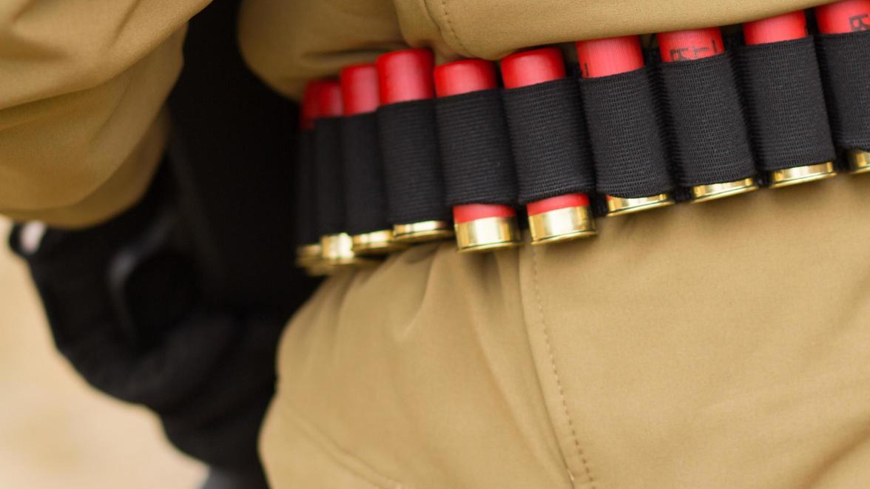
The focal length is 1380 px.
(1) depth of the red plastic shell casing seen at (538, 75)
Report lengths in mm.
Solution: 451 mm.
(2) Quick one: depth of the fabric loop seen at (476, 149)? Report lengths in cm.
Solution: 46.4 cm.
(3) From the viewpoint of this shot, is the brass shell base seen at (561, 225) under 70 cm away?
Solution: Yes.
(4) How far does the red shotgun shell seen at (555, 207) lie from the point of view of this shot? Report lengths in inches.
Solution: 17.5 in.
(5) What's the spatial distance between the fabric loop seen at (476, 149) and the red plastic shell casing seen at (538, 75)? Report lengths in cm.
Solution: 3.5 cm.
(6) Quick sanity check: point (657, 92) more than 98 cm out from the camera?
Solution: No.
